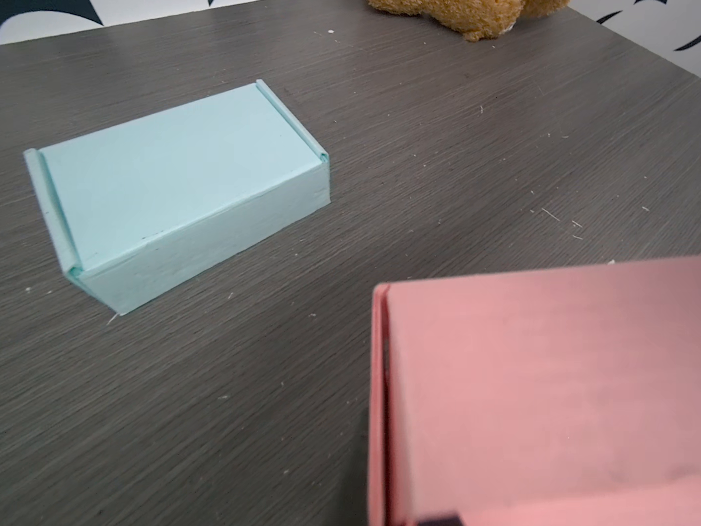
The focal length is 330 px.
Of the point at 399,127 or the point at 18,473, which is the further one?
the point at 399,127

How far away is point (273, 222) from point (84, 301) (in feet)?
0.383

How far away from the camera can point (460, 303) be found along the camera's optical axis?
0.215 ft

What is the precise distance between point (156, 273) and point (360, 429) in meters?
0.144

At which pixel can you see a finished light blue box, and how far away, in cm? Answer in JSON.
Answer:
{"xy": [179, 183], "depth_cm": 21.4}

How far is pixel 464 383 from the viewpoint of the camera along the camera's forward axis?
0.055m

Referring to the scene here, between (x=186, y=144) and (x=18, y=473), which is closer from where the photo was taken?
(x=18, y=473)

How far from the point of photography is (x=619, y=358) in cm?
5.3

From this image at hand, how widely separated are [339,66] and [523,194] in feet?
0.778

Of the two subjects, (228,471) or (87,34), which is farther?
(87,34)

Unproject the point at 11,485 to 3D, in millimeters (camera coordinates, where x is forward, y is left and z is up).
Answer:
(177, 152, -93)

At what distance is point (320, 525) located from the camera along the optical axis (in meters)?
0.165

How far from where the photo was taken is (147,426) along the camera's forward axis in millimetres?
187

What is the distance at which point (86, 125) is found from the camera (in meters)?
0.300

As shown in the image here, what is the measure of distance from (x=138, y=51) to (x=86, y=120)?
107mm

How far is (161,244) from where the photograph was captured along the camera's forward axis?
19.8 centimetres

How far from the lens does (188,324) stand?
213 mm

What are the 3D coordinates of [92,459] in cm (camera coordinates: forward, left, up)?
(18.1, 12.1, -8.7)
